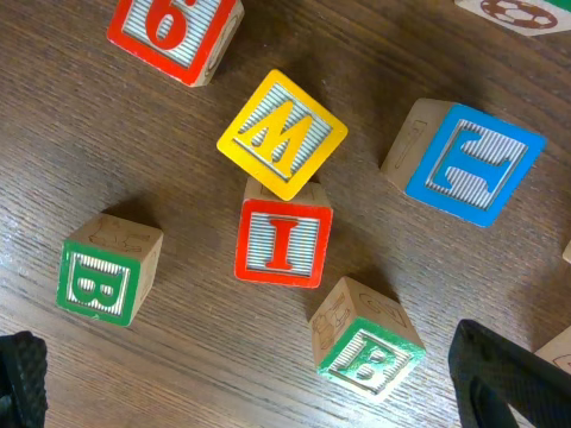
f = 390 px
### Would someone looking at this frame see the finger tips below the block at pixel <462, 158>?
yes

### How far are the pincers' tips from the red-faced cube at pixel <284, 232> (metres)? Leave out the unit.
0.05

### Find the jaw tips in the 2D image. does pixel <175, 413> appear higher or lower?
lower

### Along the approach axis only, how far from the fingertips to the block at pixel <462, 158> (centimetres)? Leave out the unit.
4

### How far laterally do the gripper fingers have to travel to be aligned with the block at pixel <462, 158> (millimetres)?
right 69

